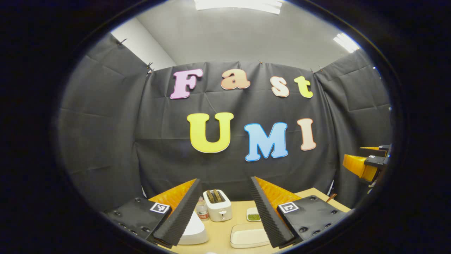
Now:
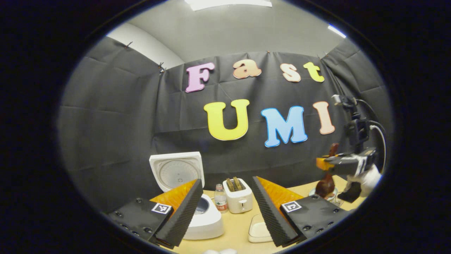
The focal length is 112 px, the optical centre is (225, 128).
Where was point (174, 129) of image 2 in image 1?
[156, 137]
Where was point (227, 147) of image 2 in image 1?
[208, 159]
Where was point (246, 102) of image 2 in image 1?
[230, 115]
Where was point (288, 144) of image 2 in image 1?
[268, 159]
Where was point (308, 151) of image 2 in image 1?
[287, 166]
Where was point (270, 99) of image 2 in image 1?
[255, 113]
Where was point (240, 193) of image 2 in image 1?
[220, 205]
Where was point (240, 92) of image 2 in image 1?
[226, 104]
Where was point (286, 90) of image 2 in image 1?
[273, 105]
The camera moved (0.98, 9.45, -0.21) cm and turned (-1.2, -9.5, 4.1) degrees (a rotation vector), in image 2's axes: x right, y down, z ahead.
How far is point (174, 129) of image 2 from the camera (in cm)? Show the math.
Same point in image 1: (156, 137)
Lens distortion: too large to triangulate
Depth ≈ 92.4 cm
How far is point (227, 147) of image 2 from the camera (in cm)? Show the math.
Same point in image 1: (208, 159)
Lens distortion: too large to triangulate
Depth ≈ 84.6 cm
